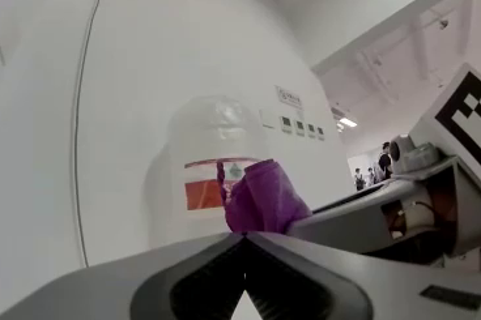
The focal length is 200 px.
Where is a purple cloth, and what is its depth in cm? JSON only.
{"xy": [263, 203], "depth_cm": 14.8}
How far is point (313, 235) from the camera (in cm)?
12.3
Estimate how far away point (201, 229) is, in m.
0.36
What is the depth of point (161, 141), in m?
0.59
